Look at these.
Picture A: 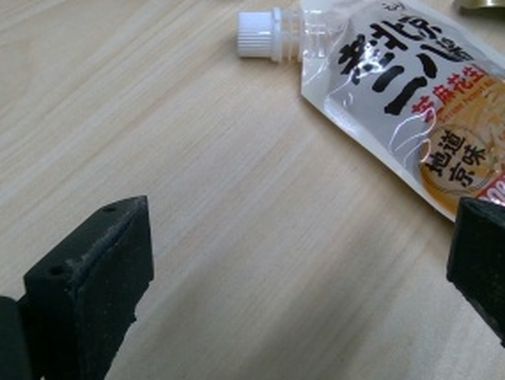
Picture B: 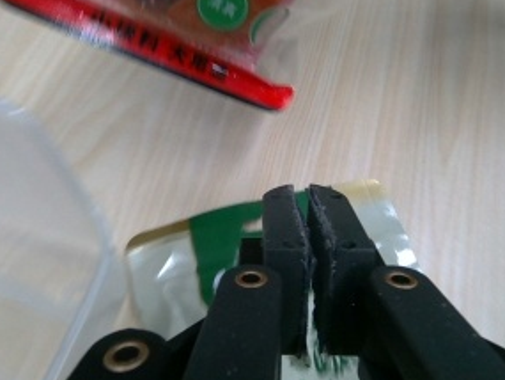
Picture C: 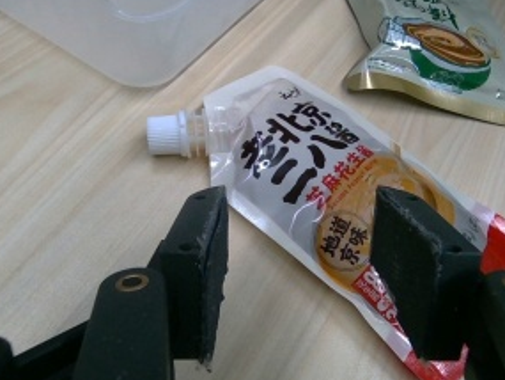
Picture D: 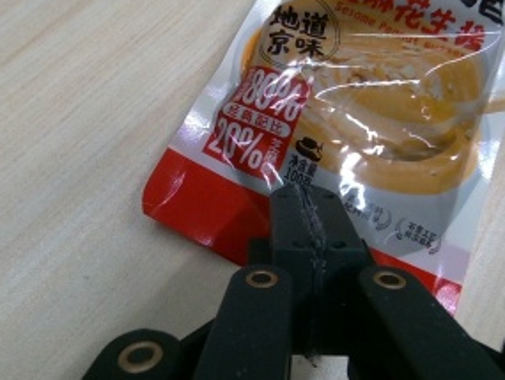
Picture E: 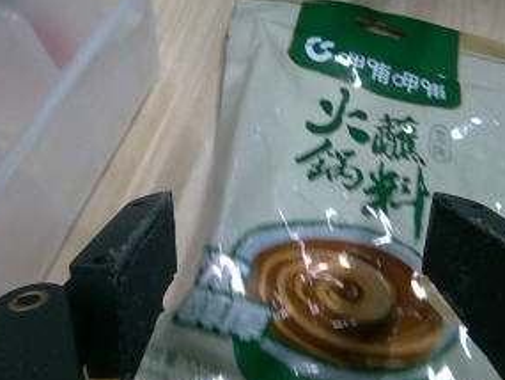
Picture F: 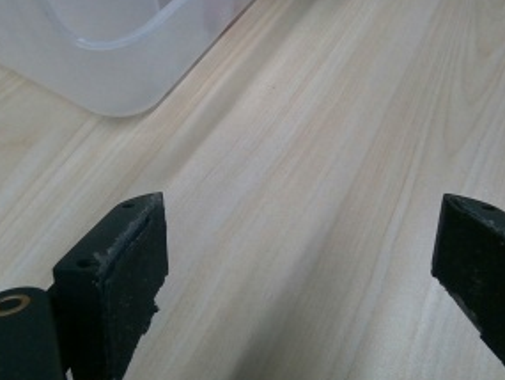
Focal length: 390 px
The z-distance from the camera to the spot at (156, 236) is 94 millimeters.
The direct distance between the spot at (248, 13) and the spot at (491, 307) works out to 199 millimeters.
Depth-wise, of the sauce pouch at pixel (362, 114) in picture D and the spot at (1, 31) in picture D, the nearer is the sauce pouch at pixel (362, 114) in picture D.
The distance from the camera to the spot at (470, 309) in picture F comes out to 85 millimeters.
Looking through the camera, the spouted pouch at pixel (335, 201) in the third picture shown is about 162 millimeters away.
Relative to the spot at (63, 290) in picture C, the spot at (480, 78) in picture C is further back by 77 millimeters.
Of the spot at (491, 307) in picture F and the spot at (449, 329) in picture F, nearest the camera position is the spot at (491, 307) in picture F.
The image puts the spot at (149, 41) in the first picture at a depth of 168 millimeters.
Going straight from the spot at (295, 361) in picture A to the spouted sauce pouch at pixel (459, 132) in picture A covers 96 millimeters.
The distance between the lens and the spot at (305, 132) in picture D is 103 millimeters.
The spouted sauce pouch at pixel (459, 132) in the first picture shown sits 133 millimeters from the camera.
